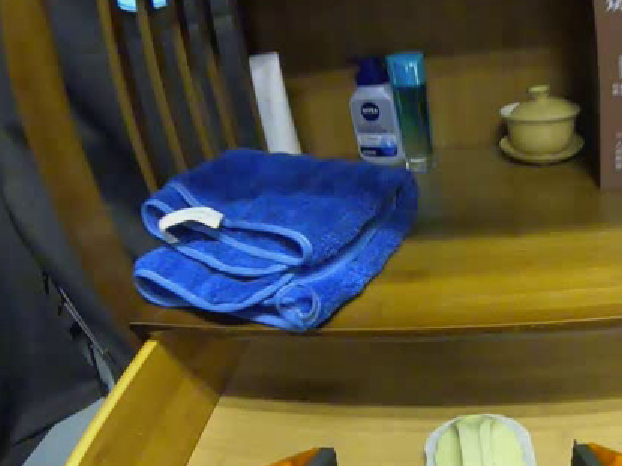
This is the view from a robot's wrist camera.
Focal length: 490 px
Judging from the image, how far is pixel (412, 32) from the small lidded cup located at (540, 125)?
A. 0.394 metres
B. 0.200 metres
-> B
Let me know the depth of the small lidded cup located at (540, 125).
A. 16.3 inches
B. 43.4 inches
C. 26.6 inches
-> A
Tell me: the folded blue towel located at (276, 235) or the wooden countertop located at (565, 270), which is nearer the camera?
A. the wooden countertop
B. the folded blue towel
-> A
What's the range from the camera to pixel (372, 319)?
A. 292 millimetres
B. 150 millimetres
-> A
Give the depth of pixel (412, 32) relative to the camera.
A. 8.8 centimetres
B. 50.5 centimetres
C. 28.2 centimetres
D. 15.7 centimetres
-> B
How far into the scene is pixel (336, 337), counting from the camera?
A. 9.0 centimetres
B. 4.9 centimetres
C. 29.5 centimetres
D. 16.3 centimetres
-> C
